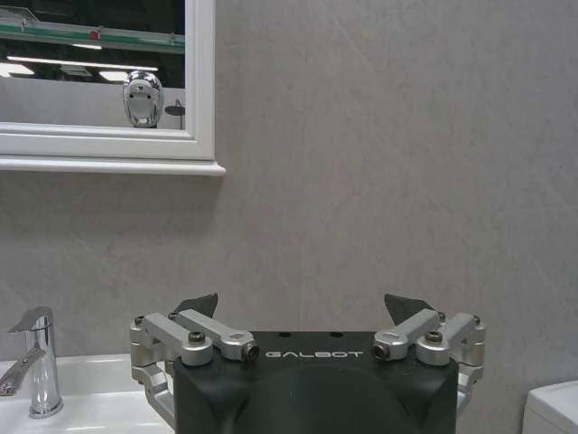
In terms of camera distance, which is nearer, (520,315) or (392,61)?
(392,61)

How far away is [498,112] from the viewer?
82.1cm

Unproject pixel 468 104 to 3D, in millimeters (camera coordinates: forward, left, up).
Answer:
(806, -423, 264)

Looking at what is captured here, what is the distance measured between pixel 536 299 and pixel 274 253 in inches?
27.12

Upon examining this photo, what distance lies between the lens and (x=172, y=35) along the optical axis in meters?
0.611

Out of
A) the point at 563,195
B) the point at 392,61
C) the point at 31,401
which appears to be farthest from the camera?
the point at 563,195

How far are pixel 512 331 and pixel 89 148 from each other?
102.9cm

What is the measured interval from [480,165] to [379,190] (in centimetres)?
26.0

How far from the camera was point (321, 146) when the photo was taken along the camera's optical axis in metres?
0.757

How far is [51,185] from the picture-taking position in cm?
66.7

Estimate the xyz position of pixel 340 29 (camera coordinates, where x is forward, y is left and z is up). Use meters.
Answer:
(0.739, -0.117, 0.399)

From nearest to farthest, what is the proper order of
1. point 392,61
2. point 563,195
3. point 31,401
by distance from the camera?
point 31,401 < point 392,61 < point 563,195

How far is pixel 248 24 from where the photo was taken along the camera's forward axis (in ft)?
2.314

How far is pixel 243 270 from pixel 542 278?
29.66 inches

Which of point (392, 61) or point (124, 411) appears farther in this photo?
point (392, 61)

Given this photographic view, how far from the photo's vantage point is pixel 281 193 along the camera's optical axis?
75.1cm

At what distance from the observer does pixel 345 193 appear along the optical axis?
2.547 feet

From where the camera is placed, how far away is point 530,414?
2.889 ft

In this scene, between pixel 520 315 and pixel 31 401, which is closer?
pixel 31 401

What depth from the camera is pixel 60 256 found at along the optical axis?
2.235 feet

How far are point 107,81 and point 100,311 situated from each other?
44.0 cm

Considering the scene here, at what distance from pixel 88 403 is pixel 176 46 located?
26.75 inches

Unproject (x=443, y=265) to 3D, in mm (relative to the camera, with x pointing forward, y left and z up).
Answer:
(835, -378, -109)
